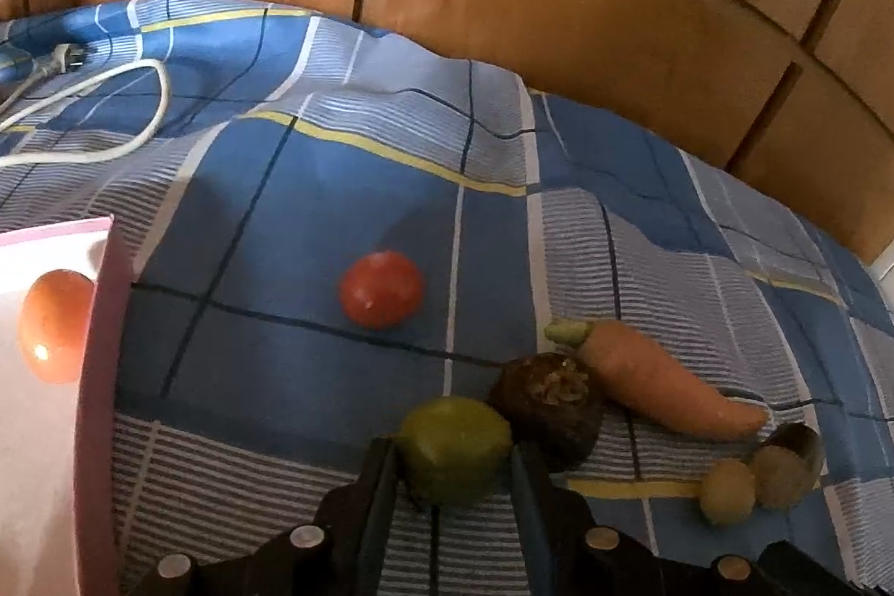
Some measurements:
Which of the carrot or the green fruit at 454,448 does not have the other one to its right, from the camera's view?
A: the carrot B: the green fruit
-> A
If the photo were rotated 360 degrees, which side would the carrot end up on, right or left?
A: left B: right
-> B
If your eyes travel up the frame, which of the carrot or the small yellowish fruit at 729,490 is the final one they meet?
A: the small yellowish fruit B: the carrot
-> B
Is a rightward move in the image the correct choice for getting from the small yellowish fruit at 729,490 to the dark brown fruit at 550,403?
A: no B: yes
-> A
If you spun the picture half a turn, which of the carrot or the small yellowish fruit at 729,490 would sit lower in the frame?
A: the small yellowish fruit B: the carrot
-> B
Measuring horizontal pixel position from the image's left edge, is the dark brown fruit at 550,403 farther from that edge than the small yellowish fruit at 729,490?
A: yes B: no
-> B
